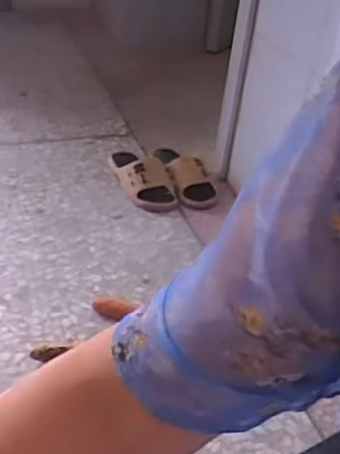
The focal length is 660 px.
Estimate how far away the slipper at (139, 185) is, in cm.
168.8
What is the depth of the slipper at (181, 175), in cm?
168.4
